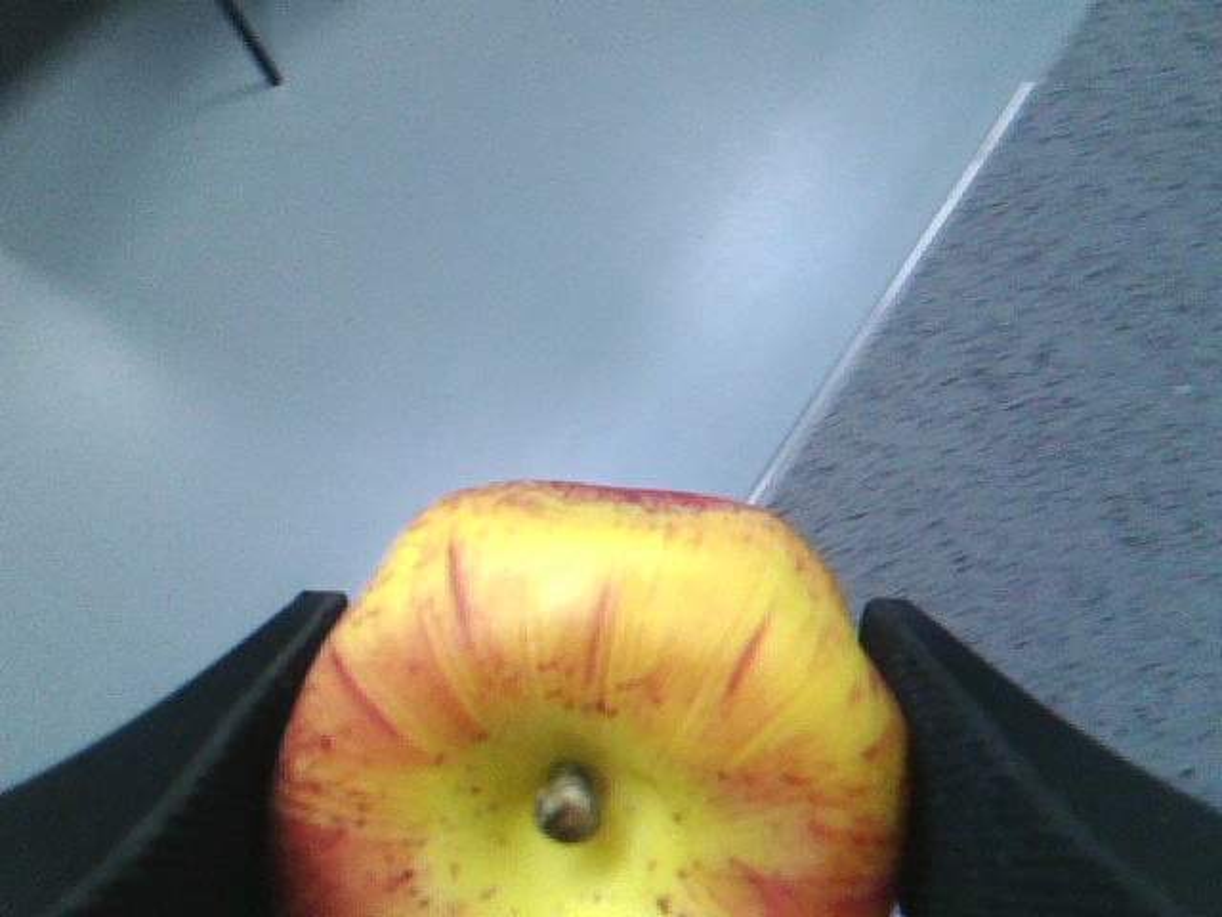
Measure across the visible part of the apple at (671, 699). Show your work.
Actual span ~ 5.9 cm
Opposite edges: (298, 699), (892, 699)
Span in the image = 892 - 298 = 594 px
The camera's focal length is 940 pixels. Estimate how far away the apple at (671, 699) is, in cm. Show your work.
Distance = focal length * actual span / span in the image = 940 * 5.9 / 594 = 9.3 cm
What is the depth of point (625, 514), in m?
0.098
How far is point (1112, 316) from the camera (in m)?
0.344
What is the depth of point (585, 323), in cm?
128.3
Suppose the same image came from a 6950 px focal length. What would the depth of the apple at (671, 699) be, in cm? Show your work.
Distance = focal length * actual span / span in the image = 6950 * 5.9 / 594 = 69.0 cm
